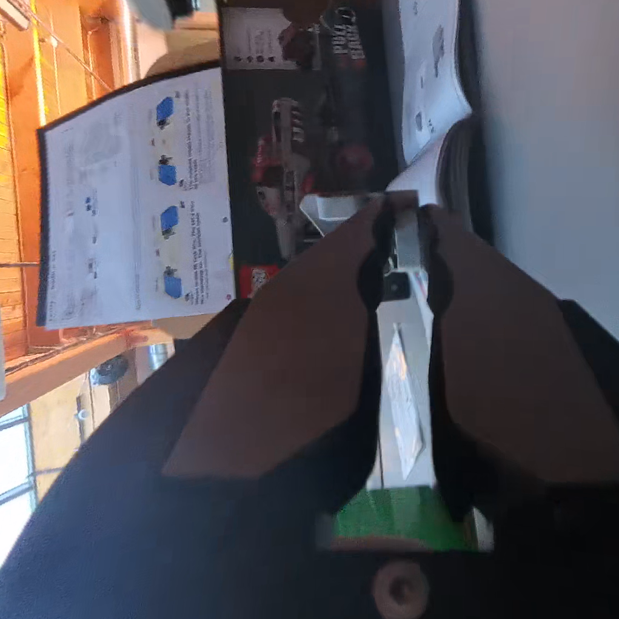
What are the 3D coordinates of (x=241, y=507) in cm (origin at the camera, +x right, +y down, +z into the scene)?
(-0.7, 2.4, 6.8)

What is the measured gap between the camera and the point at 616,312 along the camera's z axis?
137mm

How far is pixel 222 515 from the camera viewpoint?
6.7 centimetres

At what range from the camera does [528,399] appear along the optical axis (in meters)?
0.072

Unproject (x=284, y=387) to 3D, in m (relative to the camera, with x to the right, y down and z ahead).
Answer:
(-0.003, 0.012, 0.081)

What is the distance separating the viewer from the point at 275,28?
0.404 meters

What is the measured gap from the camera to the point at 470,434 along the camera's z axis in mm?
69

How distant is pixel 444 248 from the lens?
4.11 inches

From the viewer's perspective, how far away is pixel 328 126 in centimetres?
40.4

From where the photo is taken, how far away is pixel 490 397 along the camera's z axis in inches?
2.89

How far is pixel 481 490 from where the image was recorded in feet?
0.232

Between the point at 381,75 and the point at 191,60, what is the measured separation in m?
0.284

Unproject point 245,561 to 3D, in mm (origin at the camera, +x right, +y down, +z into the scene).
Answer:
(-6, 27, 60)

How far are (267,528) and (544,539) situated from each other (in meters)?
0.033
